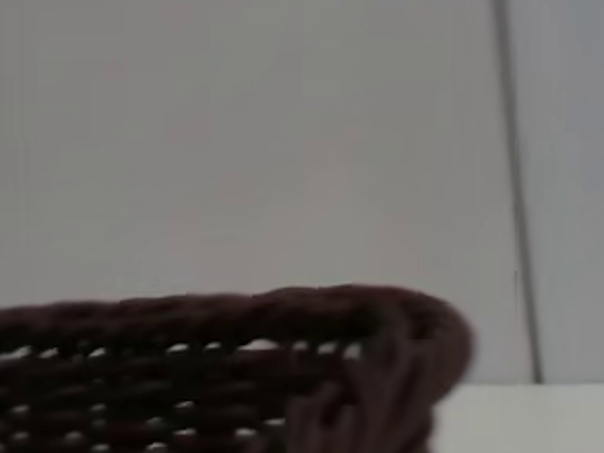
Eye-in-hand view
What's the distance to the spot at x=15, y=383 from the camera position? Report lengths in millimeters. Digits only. 387
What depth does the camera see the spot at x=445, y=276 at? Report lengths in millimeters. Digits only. 568
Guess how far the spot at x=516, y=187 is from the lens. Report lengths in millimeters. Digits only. 540
